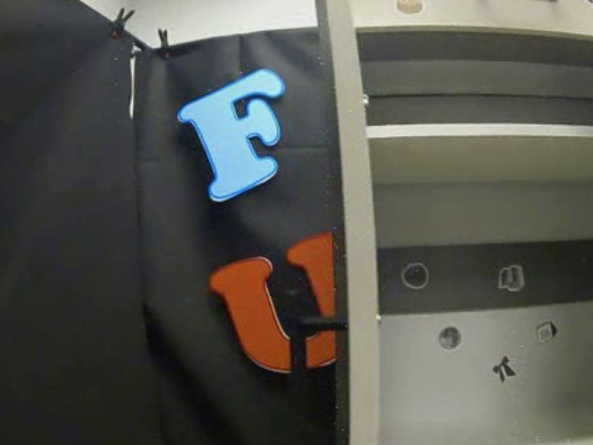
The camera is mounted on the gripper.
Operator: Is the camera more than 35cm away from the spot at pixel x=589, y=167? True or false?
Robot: True
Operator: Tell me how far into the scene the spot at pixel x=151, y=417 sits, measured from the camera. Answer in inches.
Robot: 38.3in
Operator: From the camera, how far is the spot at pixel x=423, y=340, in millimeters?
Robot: 690mm
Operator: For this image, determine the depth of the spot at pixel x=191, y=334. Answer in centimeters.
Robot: 102.4cm
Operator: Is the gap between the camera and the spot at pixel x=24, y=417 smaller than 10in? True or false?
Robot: False
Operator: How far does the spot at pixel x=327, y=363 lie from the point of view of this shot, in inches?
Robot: 38.8in
